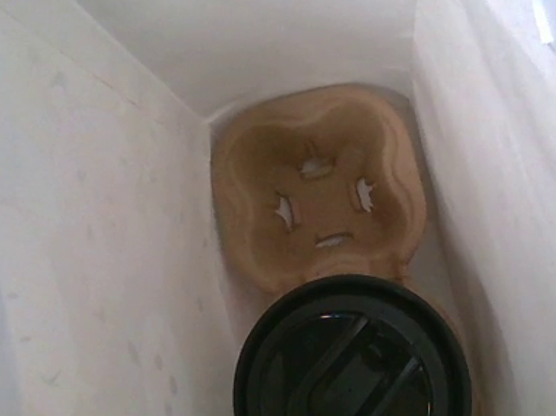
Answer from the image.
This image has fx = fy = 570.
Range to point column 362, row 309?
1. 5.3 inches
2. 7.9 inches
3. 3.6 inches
2. 7.9 inches
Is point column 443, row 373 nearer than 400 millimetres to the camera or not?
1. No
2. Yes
2. Yes
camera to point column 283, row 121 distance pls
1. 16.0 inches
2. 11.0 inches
2. 11.0 inches
